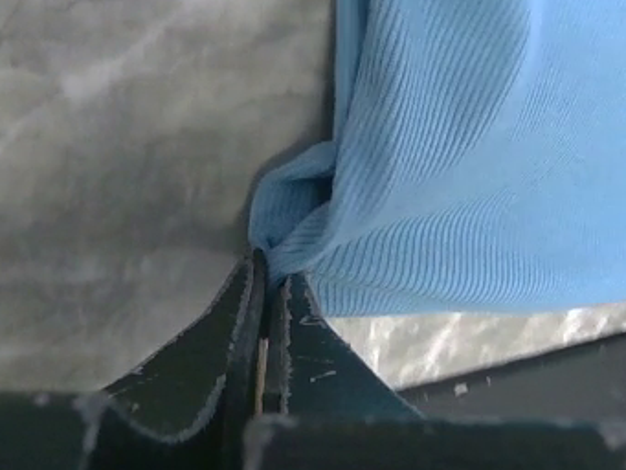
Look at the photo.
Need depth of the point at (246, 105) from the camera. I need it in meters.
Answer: 0.144 meters
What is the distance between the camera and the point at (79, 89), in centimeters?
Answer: 12.4 centimeters
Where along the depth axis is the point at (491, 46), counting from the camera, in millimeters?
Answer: 149 millimeters
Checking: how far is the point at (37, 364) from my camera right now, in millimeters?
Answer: 148 millimeters
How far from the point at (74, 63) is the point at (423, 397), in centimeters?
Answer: 15.6 centimeters
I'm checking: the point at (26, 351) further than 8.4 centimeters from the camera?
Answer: Yes
